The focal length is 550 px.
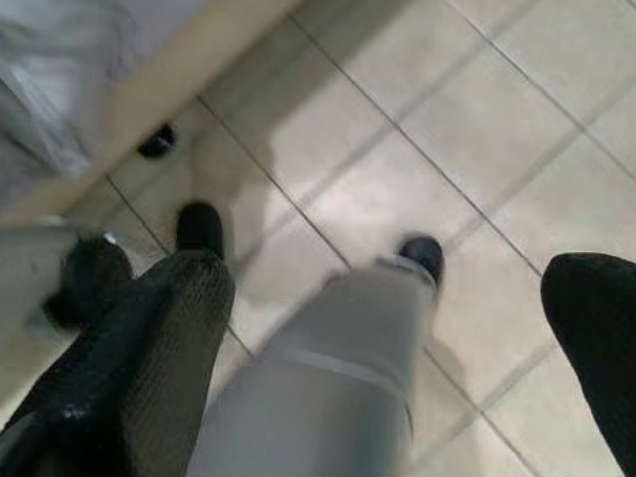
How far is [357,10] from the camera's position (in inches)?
31.08

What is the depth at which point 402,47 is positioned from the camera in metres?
0.774

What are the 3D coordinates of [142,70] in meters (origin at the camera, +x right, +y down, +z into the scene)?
(-0.181, -0.174, 0.574)

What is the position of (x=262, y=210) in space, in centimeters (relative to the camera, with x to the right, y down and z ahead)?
(-7.9, -3.9, 78.2)

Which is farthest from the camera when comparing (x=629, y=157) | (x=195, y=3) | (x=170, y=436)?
(x=629, y=157)

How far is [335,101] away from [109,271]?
427 mm

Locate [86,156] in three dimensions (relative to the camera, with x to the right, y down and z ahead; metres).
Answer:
(-0.236, -0.084, 0.572)

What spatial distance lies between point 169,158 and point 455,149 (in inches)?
16.16

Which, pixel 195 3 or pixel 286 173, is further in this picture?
pixel 286 173

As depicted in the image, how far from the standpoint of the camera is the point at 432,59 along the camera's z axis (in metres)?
0.766

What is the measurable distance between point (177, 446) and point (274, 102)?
75.0 centimetres

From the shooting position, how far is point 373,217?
757 millimetres

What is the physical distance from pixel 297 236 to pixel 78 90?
350 millimetres

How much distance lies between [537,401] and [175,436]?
0.710m

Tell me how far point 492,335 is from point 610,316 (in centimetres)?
67.0

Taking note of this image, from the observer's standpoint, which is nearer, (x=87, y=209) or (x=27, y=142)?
(x=27, y=142)

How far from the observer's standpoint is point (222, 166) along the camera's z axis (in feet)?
2.609

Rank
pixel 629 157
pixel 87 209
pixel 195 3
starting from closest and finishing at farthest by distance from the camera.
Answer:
pixel 195 3, pixel 629 157, pixel 87 209

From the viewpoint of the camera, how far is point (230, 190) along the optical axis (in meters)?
0.791

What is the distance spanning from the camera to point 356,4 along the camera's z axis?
791 mm

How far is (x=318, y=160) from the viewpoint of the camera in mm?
777

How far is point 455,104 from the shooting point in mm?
754
